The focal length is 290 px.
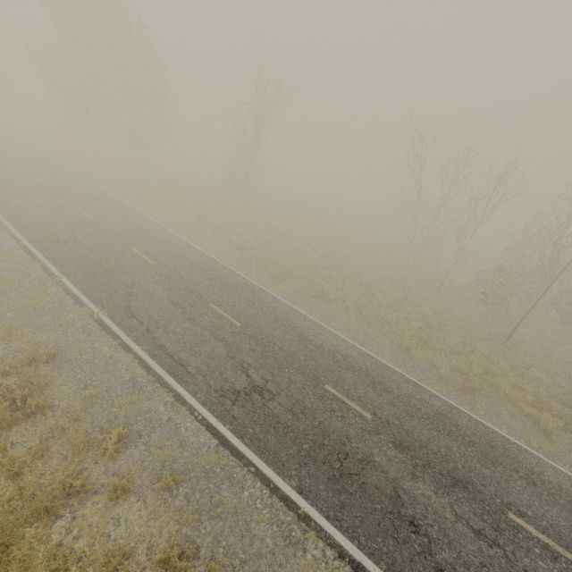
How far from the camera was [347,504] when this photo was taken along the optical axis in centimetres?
689

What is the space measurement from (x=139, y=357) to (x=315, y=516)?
657 cm

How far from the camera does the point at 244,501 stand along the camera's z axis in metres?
6.51

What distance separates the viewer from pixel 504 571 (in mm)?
6535

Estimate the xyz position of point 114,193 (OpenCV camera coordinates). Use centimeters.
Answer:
(-1307, -707, 2184)

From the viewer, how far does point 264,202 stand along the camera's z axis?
33656 millimetres

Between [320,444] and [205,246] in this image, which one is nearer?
[320,444]

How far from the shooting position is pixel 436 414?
412 inches

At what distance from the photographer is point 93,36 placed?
24047mm

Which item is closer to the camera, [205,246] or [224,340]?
[224,340]

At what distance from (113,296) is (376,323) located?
12.3 meters

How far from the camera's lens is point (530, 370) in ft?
50.5

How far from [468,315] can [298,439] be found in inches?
700

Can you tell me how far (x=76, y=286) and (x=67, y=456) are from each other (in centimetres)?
689

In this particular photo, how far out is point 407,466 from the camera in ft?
26.8

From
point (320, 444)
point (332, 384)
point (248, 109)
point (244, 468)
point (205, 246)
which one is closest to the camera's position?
point (244, 468)

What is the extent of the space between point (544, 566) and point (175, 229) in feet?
69.7

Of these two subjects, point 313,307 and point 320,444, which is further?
point 313,307

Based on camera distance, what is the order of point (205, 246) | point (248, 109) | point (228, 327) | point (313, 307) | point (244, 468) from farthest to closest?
point (248, 109), point (205, 246), point (313, 307), point (228, 327), point (244, 468)

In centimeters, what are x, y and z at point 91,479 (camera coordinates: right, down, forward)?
(-413, 411, 608)

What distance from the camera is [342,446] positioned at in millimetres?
8164
